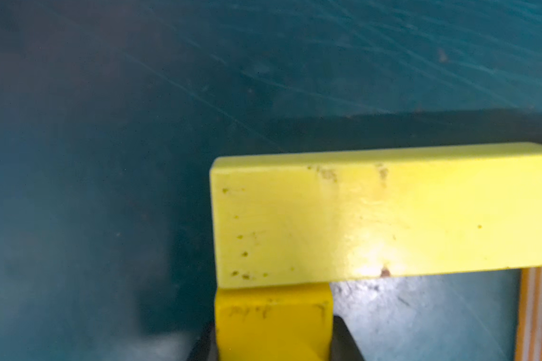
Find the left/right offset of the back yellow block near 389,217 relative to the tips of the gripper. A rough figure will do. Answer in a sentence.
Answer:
The side offset from the fingertips to the back yellow block near 389,217 works out to 1 in to the right.
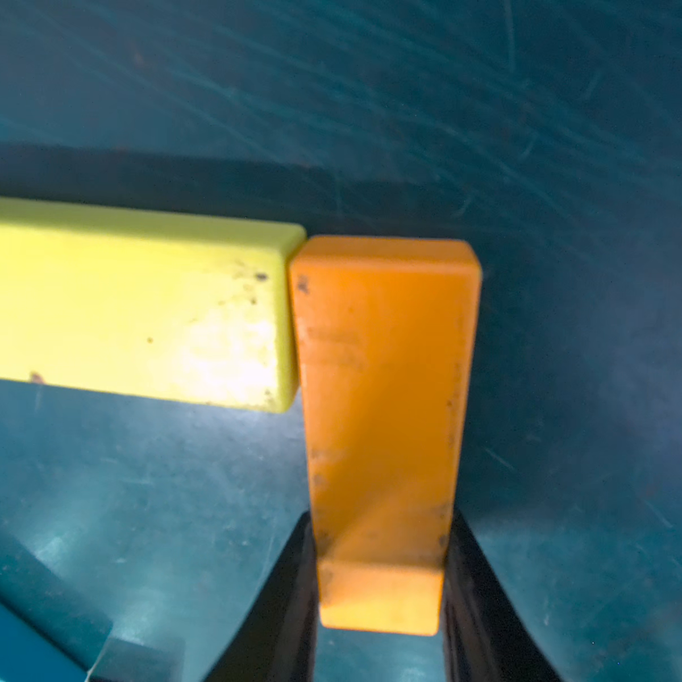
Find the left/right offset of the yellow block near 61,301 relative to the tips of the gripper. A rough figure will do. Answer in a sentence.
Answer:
The side offset from the fingertips to the yellow block near 61,301 works out to 2 in to the left.
